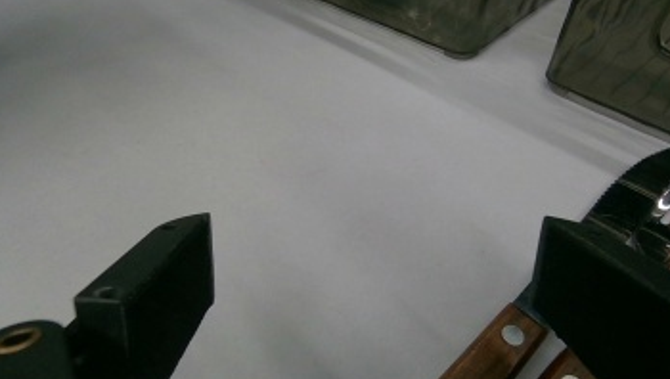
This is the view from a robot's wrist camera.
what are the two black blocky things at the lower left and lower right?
they look like the robot gripper's fingers.
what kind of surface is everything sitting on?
a plain whitish-grey surface
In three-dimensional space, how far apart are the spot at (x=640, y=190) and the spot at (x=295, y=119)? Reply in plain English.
Approximately 14.3 centimetres.
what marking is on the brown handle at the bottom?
a round silver rivet
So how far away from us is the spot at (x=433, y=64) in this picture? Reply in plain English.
21.8 centimetres.
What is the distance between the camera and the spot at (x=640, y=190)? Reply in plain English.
Looks like 15.0 centimetres.
